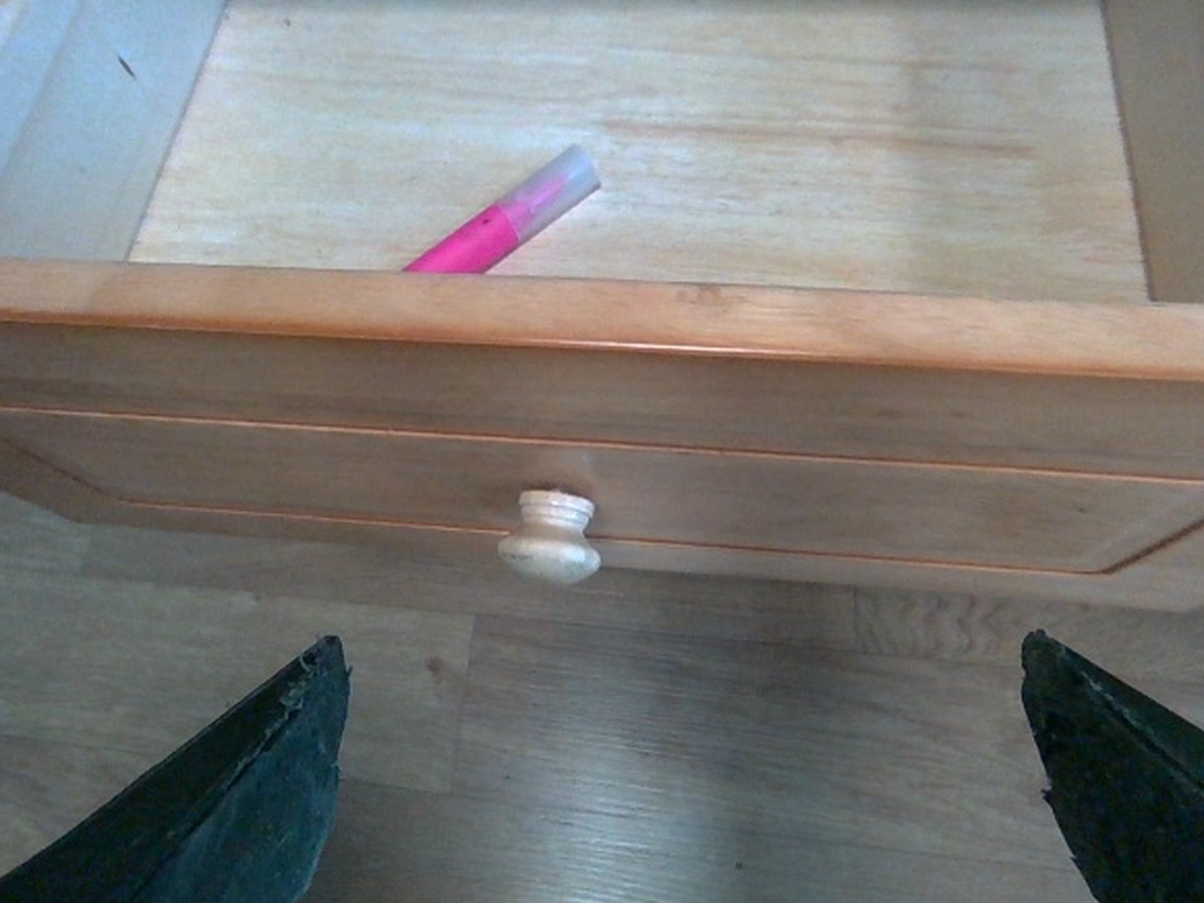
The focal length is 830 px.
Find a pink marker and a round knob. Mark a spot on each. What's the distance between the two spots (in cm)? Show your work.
Pink marker: pixel (494, 224), depth ≈ 26.4 cm
Round knob: pixel (552, 539), depth ≈ 19.2 cm
Difference across the image ≈ 9.8 cm
Depth difference = 26.4 − 19.2 = 7.2 cm
Total distance = √(difference across the image² + depth difference²) = √(9.8² + 7.2²) = 12.2 cm
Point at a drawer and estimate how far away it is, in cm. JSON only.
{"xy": [871, 334], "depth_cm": 13.0}
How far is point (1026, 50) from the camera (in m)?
0.28
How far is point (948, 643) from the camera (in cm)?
50.5
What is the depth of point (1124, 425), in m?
0.14
